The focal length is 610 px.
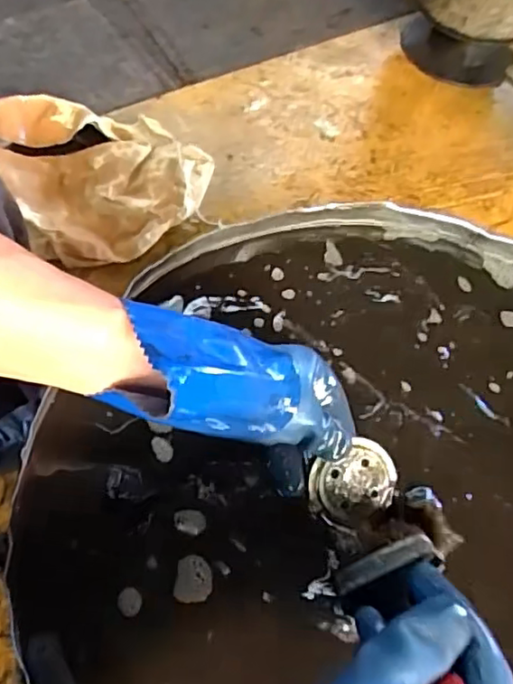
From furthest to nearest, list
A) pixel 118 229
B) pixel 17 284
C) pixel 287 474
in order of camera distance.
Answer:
pixel 118 229 → pixel 287 474 → pixel 17 284

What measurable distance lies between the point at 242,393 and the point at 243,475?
11.7cm

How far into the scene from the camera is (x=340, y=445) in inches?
17.98

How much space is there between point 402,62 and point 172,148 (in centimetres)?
65.0

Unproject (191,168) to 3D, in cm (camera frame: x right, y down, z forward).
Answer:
(-11.1, -28.6, 100.2)

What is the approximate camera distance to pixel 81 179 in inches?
37.51

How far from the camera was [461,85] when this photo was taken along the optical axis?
1.344 meters

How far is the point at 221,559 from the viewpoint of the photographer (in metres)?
0.430

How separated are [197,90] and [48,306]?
3.321ft

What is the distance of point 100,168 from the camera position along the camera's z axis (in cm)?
93.5

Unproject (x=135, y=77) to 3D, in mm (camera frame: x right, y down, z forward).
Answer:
(-245, -524, 1194)

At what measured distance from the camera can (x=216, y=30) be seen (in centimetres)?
131.4

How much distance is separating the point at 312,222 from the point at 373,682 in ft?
1.366

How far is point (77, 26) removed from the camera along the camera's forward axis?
4.180 feet

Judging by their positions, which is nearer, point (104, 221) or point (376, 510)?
point (376, 510)

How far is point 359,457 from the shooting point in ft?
1.545

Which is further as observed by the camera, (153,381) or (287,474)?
(287,474)

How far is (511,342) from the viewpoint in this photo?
1.848ft

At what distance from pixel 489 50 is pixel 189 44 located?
627mm

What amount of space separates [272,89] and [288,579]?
110.4 cm

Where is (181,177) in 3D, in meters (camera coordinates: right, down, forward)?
(-0.125, -0.264, 0.975)

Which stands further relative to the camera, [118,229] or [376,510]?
[118,229]

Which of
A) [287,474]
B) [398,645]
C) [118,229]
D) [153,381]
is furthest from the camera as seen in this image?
[118,229]
